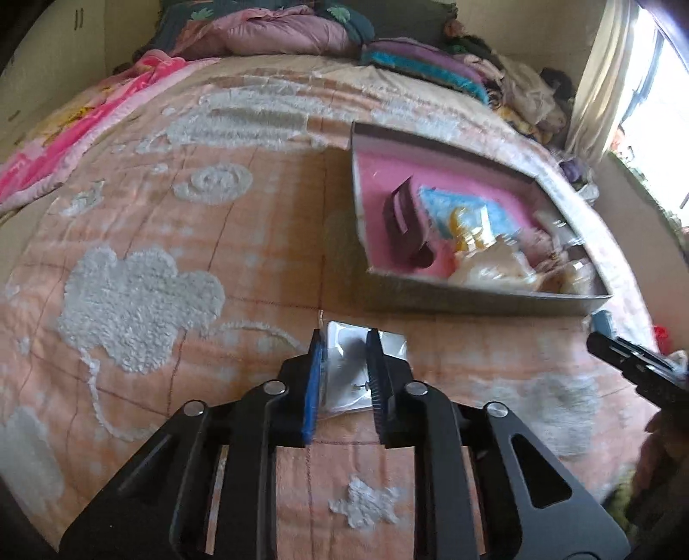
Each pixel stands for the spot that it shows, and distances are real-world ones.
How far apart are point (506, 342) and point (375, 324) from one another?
0.345ft

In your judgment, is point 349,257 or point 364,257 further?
point 349,257

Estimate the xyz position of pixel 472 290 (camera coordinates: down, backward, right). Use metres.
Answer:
(0.009, -0.147, 0.078)

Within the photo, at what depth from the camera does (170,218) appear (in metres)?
0.182

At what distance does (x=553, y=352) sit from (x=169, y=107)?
64.8cm

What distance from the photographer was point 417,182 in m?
0.277

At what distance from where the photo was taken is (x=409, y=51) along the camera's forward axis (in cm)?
78.2

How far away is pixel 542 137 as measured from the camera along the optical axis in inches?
48.57

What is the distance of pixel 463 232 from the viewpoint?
21.4cm

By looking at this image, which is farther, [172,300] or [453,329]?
[453,329]

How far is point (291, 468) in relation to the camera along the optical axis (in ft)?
0.341

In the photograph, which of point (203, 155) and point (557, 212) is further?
point (557, 212)

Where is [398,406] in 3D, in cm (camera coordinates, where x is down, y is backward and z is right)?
(4.0, -7.2, 1.6)

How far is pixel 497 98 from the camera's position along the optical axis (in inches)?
44.38

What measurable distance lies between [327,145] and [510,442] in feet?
1.046

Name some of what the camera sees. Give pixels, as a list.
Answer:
- clear bag (352,345)

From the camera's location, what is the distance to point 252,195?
212 millimetres

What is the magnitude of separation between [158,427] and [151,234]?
144 mm
